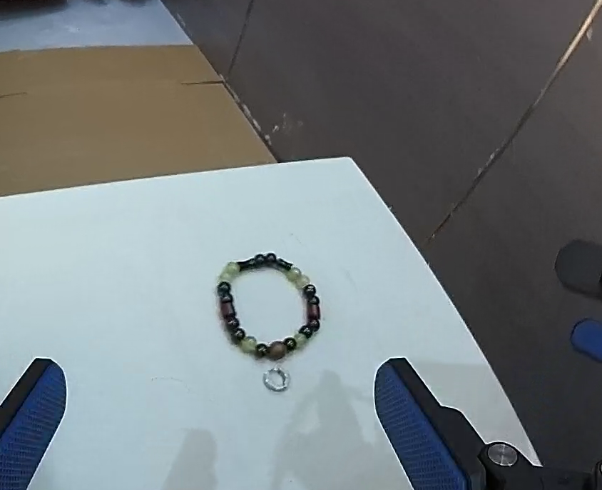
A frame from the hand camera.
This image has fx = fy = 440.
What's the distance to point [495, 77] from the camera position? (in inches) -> Around 22.7 inches.
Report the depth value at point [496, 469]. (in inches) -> Around 2.8 inches.
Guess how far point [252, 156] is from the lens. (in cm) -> Around 103.7 centimetres.
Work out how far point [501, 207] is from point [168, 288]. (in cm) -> Around 54.4 centimetres.
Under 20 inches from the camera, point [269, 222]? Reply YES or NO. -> YES.
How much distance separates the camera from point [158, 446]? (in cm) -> Around 17.8 centimetres.
